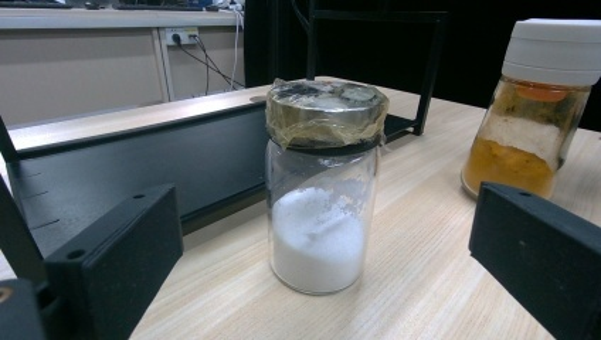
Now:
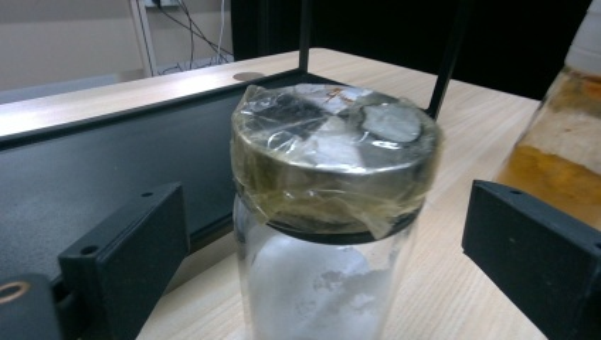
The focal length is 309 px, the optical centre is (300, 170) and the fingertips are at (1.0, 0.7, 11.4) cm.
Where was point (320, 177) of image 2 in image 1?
[316, 113]
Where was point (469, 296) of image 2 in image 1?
[437, 244]
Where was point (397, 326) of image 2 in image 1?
[379, 261]
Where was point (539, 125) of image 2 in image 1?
[490, 119]
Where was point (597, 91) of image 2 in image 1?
[524, 91]
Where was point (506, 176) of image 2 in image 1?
[471, 162]
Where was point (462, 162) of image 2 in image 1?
[443, 159]
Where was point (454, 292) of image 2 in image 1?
[425, 241]
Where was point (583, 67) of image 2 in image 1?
[513, 75]
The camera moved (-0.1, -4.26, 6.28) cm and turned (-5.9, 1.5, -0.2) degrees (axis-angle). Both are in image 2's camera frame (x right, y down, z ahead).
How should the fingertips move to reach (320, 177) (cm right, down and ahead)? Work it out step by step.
Same point in image 1: (316, 113)
Lens distortion: small
Corrected for the turn = (316, 113) rotated by (5.9, -1.5, 0.2) degrees = (308, 79)
Shift in y = 79 − 177 = -98 px
Pixels from centre = 79 − 170 = -91 px
Depth = (focal length × move down − pixels from centre × move ahead) / shift = (309 × (-4.26) − (-91) × 6.28) / (-98) = (-1316.34 − (-571.48)) / (-98) = -744.86 / (-98) = 7.6 cm
Right of the camera = (x − centre x) × depth / focal length = (320 − 300) × 7.6 / 309 = 0.5 cm
Down from the camera = (y − centre y) × depth / focal length = (177 − 170) × 7.6 / 309 = 0.2 cm
From the fingertips = (right, down, depth) − fingertips = (0.5, 0.2, 7.6) − (1.0, 0.7, 11.4) = (-0.5, -0.5, -3.8) cm
Would closing now pinch that exact spot? maybe
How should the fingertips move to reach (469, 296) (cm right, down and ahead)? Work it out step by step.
Same point in image 1: (437, 244)
Lens distortion: small
Corrected for the turn = (437, 244) rotated by (5.9, -1.5, 0.2) degrees = (425, 211)
Shift in y = 211 − 296 = -85 px
Pixels from centre = 211 − 170 = 41 px
Depth = (focal length × move down − pixels from centre × move ahead) / shift = (309 × (-4.26) − 41 × 6.28) / (-85) = (-1316.34 − 257.48) / (-85) = -1573.82 / (-85) = 18.5 cm
Right of the camera ≈ 10.2 cm
Down from the camera ≈ 7.7 cm
From the fingertips = (right, down, depth) − fingertips = (10.2, 7.7, 18.5) − (1.0, 0.7, 11.4) = (9.2, 7.0, 7.1) cm
Would closing now pinch that exact spot? no
